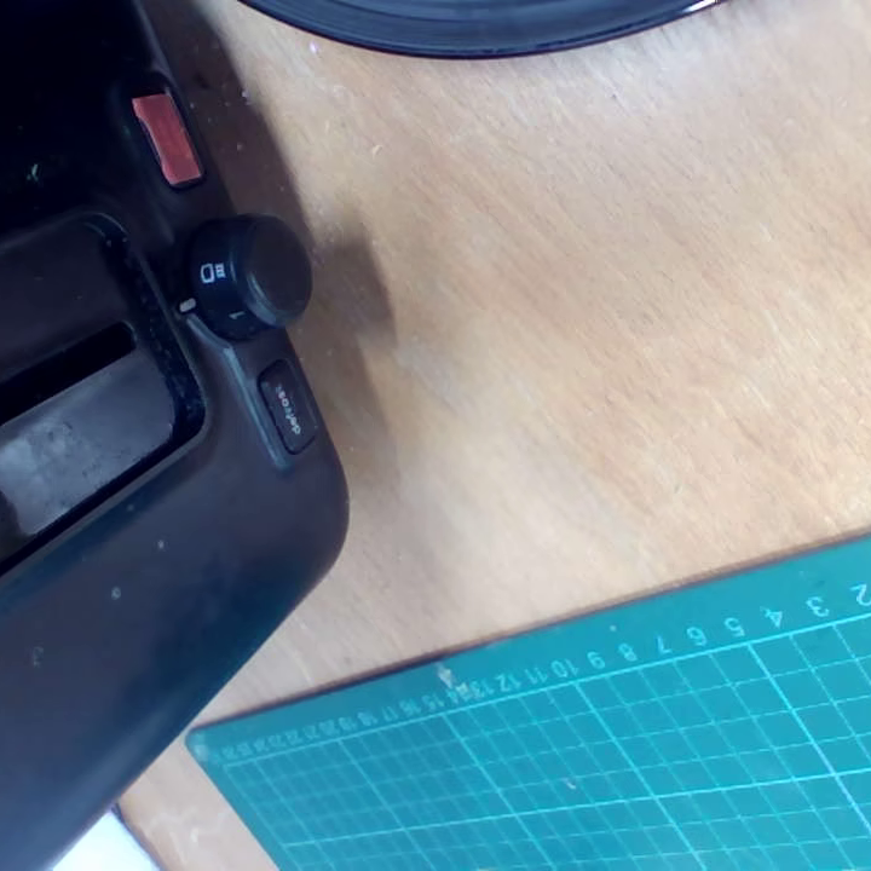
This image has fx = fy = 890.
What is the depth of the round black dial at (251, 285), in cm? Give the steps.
Real size ≈ 3.6 cm
Edge pixels: (238, 215), (260, 333)
Size in pixels = √((260 - 238)² + (333 - 215)²) = 120 px
Distance = focal length × real size / size in pixels = 890 × 3.6 / 120 = 26.7 cm
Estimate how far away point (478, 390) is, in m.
0.33
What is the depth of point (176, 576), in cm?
25.7
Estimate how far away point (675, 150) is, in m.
0.26
